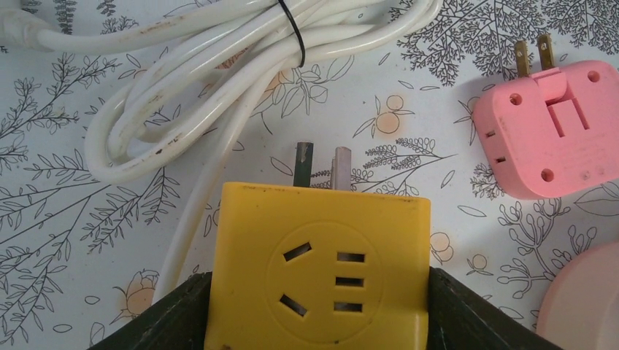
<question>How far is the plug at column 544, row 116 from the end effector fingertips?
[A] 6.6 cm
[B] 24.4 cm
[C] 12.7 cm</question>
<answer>C</answer>
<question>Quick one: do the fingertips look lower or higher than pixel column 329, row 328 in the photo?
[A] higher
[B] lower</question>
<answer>A</answer>
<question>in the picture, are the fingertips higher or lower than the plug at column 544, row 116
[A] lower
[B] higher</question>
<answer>A</answer>
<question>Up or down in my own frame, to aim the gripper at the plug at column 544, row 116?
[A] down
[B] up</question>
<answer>B</answer>
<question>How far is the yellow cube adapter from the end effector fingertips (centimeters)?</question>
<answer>1.6 cm</answer>
